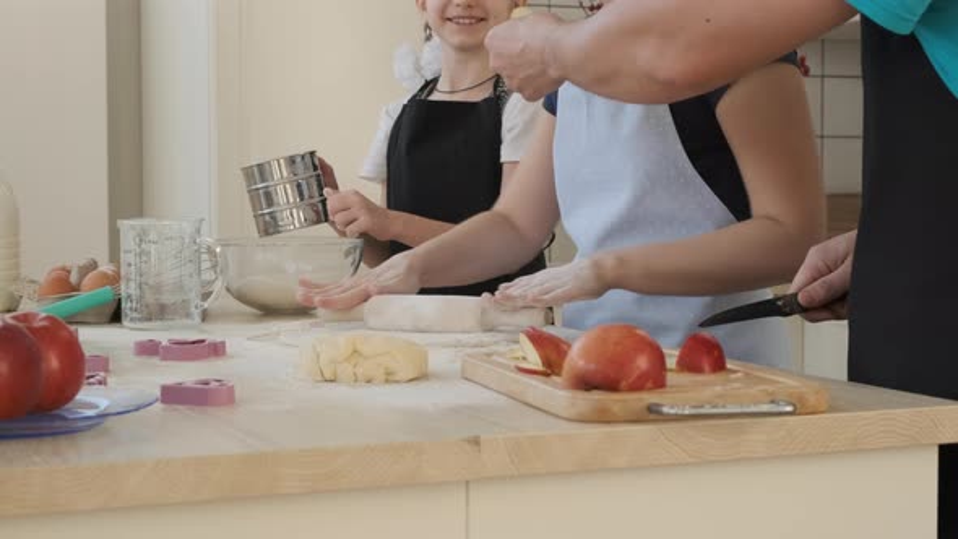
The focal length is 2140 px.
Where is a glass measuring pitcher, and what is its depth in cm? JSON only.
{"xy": [166, 273], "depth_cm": 262.5}
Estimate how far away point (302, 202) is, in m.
2.970
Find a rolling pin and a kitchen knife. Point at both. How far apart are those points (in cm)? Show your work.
Rolling pin: pixel (447, 314), depth ≈ 255.1 cm
Kitchen knife: pixel (757, 310), depth ≈ 226.3 cm
Gap in the image plane ≈ 33.2 cm
Depth gap = 255.1 − 226.3 = 28.8 cm
Total distance = √(gap in the image plane² + depth gap²) = √(33.2² + 28.8²) = 44.0 cm
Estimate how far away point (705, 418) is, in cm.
179.3
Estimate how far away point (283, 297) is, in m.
2.868
